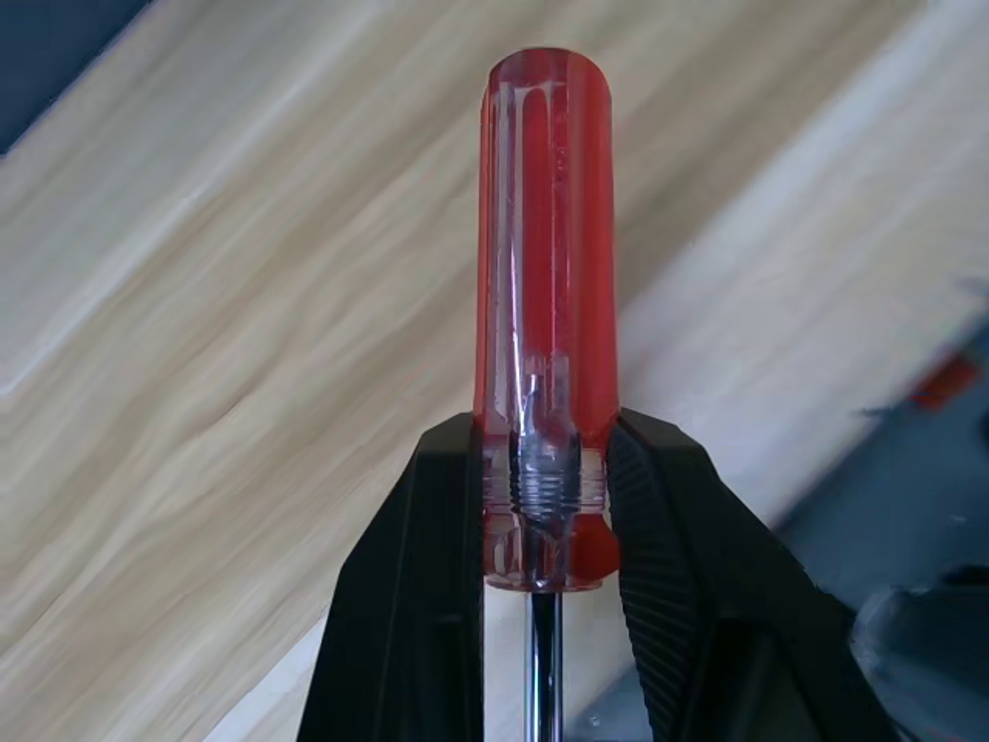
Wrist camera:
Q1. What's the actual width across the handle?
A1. 2 cm

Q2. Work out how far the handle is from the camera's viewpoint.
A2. 10 cm

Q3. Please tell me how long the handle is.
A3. 9 cm

